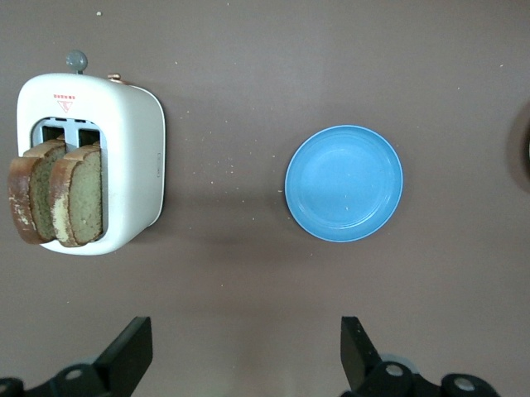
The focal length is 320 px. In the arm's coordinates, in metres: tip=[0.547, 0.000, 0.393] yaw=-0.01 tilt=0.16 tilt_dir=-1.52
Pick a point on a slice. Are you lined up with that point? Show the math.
Slice: at (30, 169)
Where the gripper would land: (259, 180)
Error right in the image ~ -0.224 m
Error up in the image ~ 0.059 m
Image right, in the arm's axes = (cos(yaw), sin(yaw)) = (cos(-0.01), sin(-0.01)) = (1.000, -0.010)
Image up, in the arm's axes = (-sin(yaw), cos(yaw)) = (0.010, 1.000)
Move = error right * image right + error up * image up = -0.224 * (1.000, -0.010) + 0.059 * (0.010, 1.000) = (-0.223, 0.061) m
New position = tip + move = (0.547, 0.000) + (-0.223, 0.061) = (0.324, 0.061) m
Length of the move = sqrt((-0.223)**2 + 0.061**2) = 0.231 m
Lined up (within 0.02 m)? 0.231 >= 0.02, so no
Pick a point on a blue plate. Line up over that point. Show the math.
Blue plate: at (344, 173)
Where the gripper would land: (259, 180)
Error right in the image ~ 0.146 m
Error up in the image ~ 0.010 m
Image right, in the arm's axes = (cos(yaw), sin(yaw)) = (cos(-0.01), sin(-0.01)) = (1.000, -0.010)
Image up, in the arm's axes = (-sin(yaw), cos(yaw)) = (0.010, 1.000)
Move = error right * image right + error up * image up = 0.146 * (1.000, -0.010) + 0.010 * (0.010, 1.000) = (0.146, 0.009) m
New position = tip + move = (0.547, 0.000) + (0.146, 0.009) = (0.693, 0.009) m
Length of the move = sqrt(0.146**2 + 0.009**2) = 0.146 m
Already lined up (within 0.02 m)? 0.146 >= 0.02, so no
